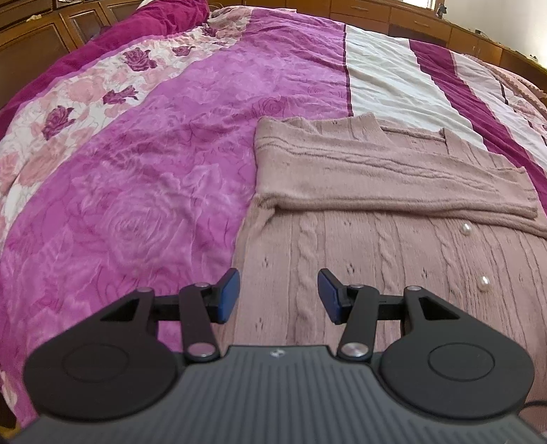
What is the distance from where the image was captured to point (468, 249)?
210 millimetres

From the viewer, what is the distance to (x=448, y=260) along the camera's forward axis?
20.6 centimetres

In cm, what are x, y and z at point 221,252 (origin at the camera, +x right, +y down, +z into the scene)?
(-4.3, 2.5, 21.2)

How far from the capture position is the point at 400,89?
0.50 m

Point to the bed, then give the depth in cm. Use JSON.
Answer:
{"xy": [140, 190], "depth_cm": 27.0}

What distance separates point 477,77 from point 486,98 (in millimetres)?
177

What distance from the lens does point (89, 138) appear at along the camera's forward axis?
13.47 inches

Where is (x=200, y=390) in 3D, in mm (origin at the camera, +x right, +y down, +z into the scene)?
(-16, 36, 46)

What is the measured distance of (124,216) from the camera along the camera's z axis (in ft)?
0.80

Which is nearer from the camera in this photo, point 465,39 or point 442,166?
point 442,166

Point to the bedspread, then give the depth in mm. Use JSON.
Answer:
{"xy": [161, 190], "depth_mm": 264}

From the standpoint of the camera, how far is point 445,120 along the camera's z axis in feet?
1.37

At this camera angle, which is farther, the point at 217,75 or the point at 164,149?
the point at 217,75

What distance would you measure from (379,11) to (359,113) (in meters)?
2.10

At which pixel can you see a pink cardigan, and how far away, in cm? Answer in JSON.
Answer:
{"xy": [380, 247], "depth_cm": 21.8}

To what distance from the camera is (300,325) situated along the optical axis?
17.7cm

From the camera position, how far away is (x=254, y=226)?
220 millimetres

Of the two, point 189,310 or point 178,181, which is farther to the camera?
point 178,181

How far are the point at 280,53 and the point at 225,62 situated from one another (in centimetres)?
19.0

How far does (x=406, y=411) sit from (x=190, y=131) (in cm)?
38.2
